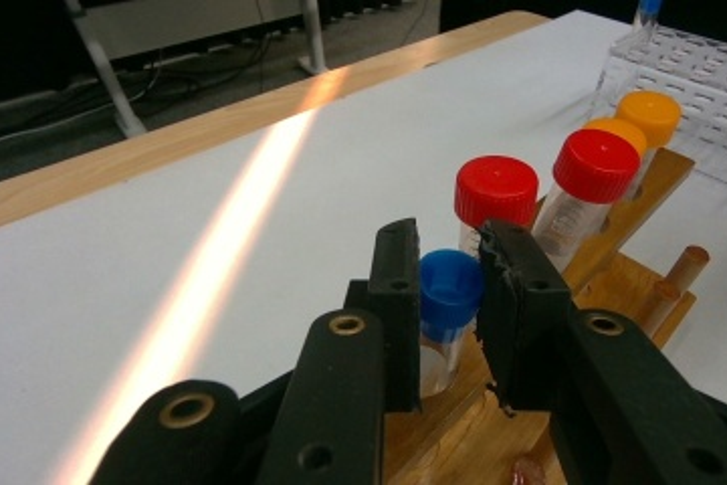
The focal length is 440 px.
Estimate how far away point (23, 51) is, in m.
1.59
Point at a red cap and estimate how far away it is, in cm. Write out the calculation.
Pixel: (495, 180)
Edge pixels: (457, 191), (536, 191)
Size in the image = 536 − 457 = 79 px
Actual size ≈ 1.7 cm
Depth = focal length × actual size ÷ size in the image = 440 × 1.7 ÷ 79 = 9.5 cm
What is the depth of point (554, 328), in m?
0.07
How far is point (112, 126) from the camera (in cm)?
155.4
